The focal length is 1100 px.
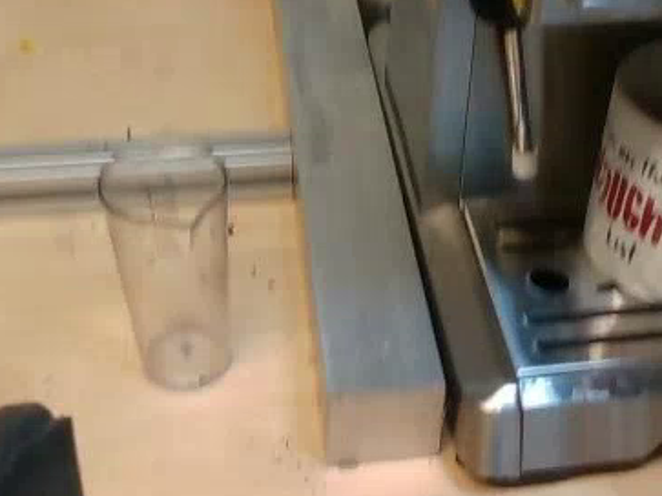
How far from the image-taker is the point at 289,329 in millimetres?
547

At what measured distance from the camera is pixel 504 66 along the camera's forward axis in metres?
0.483

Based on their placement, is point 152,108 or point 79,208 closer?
point 79,208

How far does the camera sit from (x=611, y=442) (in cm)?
46.3

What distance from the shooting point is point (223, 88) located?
2.288 feet

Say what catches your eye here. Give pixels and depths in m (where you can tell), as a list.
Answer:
- table (13, 108): 0.678 m
- thick metal beam (349, 181): 0.554 m
- flat metal rail (31, 165): 0.613 m
- thin steam wand (517, 99): 0.489 m
- clear measuring glass (168, 261)

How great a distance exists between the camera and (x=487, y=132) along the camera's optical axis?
51.0 cm

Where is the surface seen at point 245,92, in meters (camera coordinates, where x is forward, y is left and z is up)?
(0.694, 0.053, 0.097)

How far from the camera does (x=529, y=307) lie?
0.481 metres

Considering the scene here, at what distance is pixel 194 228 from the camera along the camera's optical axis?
456 mm

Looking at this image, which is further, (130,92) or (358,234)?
(130,92)

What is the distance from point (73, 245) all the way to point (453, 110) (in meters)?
0.217

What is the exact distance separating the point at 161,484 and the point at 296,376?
8.0 centimetres

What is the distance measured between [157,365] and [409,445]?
0.395 feet

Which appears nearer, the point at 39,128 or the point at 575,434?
the point at 575,434

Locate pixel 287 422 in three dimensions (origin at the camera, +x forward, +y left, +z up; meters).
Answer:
(0.506, 0.020, -0.079)

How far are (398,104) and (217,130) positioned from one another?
0.129 meters

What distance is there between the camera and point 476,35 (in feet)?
1.562
